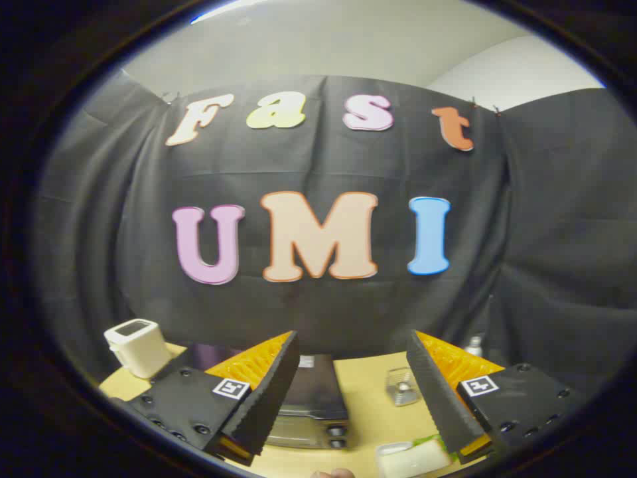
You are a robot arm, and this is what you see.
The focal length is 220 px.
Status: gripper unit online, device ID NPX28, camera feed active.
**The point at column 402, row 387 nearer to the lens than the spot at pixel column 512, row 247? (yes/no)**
yes

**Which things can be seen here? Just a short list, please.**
Gripper jaws, letters, curtain, table, black appliance, white container, white tray

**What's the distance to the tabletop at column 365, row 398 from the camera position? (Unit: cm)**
40.9 centimeters

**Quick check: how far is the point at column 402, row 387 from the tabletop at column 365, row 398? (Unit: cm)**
11.9 centimeters

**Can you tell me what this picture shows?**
A fisheye view past two gripper jaws shows a table with a black appliance and a few small items, in front of a dark curtain with colourful letters on it.

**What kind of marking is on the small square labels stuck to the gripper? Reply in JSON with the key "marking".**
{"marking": "black-and-white square marker pattern"}

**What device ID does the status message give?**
The device ID is NPX28.

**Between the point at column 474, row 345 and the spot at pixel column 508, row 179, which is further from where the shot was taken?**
the spot at pixel column 508, row 179

